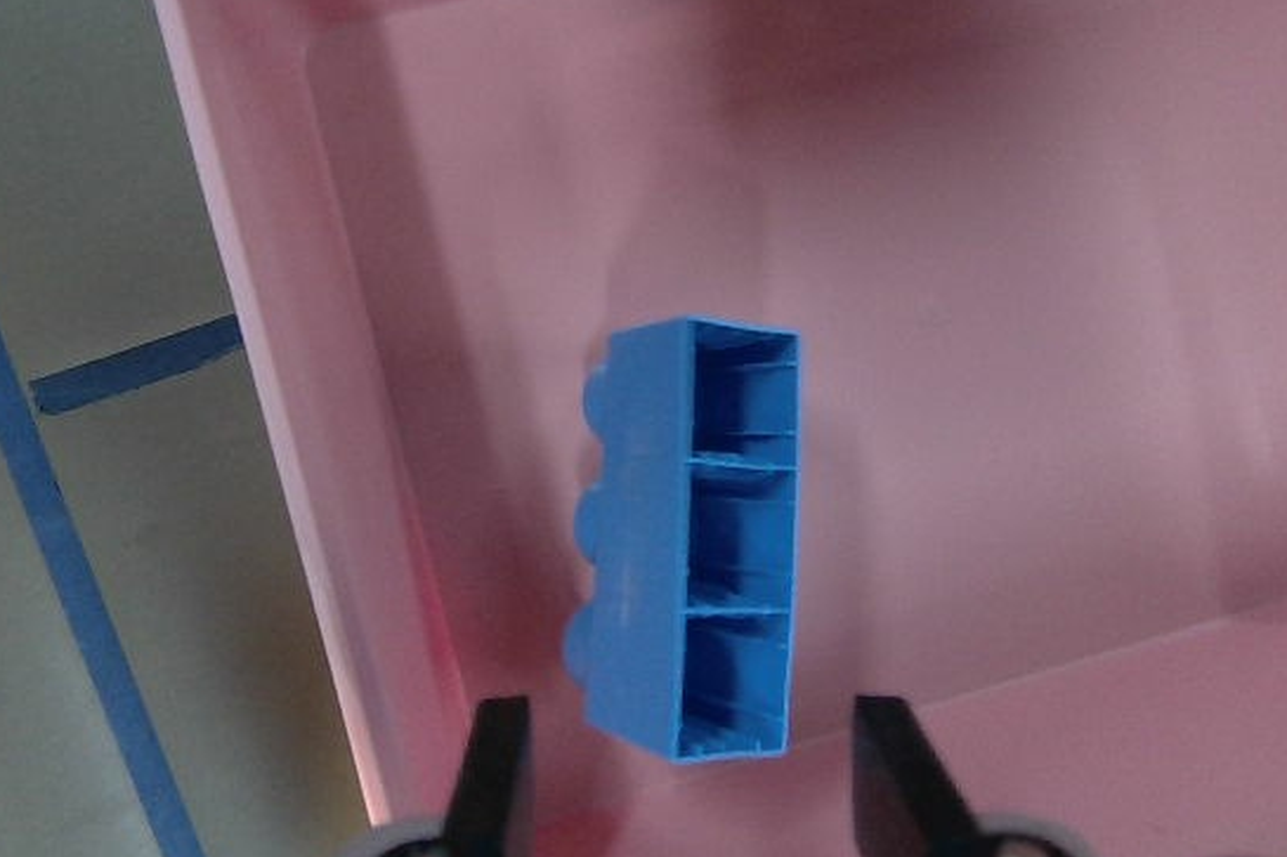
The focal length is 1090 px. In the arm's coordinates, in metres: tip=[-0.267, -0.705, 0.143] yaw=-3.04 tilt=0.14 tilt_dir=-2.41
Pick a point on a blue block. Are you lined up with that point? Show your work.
Blue block: pixel (683, 643)
Going straight down, the gripper lands at: (624, 585)
Gap right in the image: about 0.011 m
Gap up in the image: about -0.008 m
Image right, in the arm's axes = (cos(yaw), sin(yaw)) = (cos(-3.04), sin(-3.04)) = (-0.995, -0.101)
Image up, in the arm's axes = (-sin(yaw), cos(yaw)) = (0.101, -0.995)
Move = gap right * image right + gap up * image up = 0.011 * (-0.995, -0.101) + (-0.008) * (0.101, -0.995) = (-0.012, 0.007) m
Goal = tip + move = (-0.267, -0.705) + (-0.012, 0.007) = (-0.279, -0.698) m
Length of the move = sqrt((-0.012)^2 + 0.007^2) = 0.014 m
Lined up (within 0.02 m)? 0.014 < 0.02, so yes
